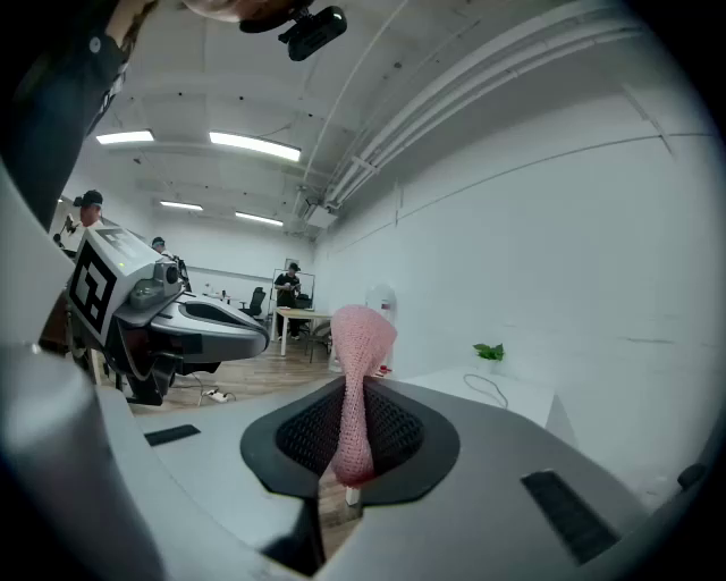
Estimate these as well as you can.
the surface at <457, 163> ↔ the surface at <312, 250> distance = 17.2ft
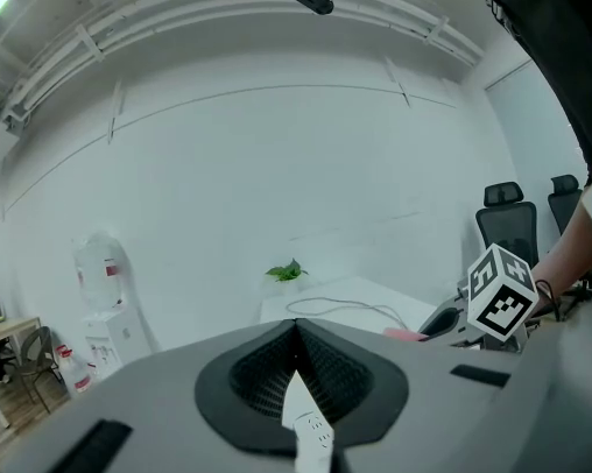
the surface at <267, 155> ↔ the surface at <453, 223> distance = 5.3ft
